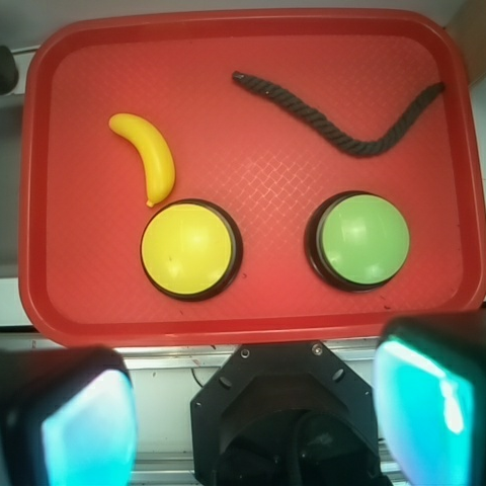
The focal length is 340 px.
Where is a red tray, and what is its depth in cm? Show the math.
Position in the image: (252, 304)
Edge pixels: (22, 185), (478, 168)
Apparent size = sqrt((478 - 22)^2 + (185 - 168)^2) = 456 px
Real size ≈ 41.5 cm
Distance = focal length * real size / apparent size = 340 * 41.5 / 456 = 30.9 cm
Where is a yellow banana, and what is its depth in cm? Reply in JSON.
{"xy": [150, 153], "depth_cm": 28.5}
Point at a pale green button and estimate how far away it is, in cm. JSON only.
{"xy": [363, 239], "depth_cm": 26.7}
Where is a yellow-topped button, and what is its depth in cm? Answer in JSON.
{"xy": [188, 250], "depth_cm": 25.9}
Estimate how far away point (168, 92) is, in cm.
31.0
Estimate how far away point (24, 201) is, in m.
0.287
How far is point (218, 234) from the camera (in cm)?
26.3
